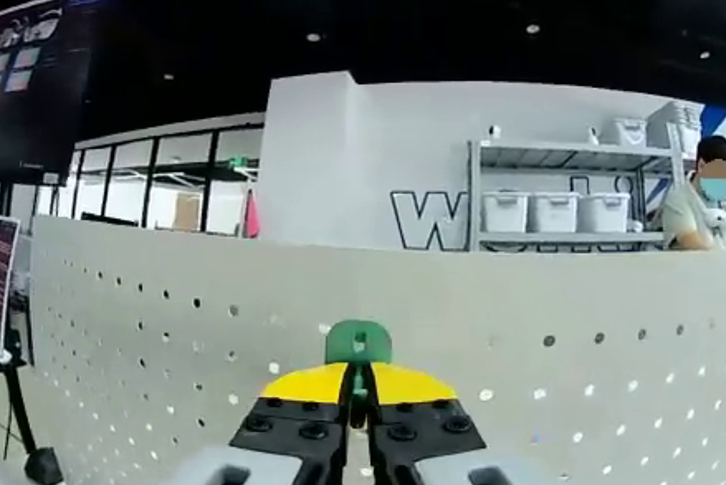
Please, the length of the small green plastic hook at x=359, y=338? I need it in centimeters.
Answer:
2.4cm
